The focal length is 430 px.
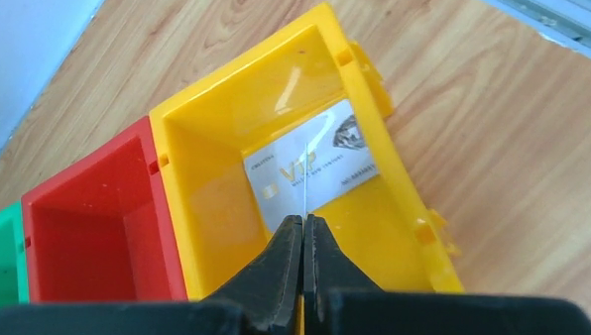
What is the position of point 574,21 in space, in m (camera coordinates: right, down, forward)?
(0.162, -0.085, 0.244)

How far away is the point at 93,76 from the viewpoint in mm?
413

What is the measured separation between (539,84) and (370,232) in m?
0.12

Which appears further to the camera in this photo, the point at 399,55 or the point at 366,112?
the point at 399,55

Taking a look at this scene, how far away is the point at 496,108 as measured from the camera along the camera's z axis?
23.6 cm

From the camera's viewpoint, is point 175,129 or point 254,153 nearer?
point 175,129

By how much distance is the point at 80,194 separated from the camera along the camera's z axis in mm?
290

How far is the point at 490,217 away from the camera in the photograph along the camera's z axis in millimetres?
225

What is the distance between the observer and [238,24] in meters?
0.34

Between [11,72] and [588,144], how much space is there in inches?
19.78

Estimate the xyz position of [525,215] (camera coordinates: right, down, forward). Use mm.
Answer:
(119, 25, 217)

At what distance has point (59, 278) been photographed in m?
0.28

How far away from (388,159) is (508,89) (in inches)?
4.12

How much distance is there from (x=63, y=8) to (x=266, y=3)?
0.778 ft

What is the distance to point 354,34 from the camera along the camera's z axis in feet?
0.95

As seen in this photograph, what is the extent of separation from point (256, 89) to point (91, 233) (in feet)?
0.57

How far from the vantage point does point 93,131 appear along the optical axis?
39.4cm

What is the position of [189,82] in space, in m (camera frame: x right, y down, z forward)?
(-0.086, -0.069, 0.351)

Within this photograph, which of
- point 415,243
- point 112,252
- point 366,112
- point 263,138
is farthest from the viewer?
point 112,252

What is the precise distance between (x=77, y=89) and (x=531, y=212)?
405mm

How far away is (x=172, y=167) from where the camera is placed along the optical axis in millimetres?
231

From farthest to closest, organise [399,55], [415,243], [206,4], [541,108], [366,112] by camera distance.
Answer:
[206,4]
[399,55]
[541,108]
[366,112]
[415,243]
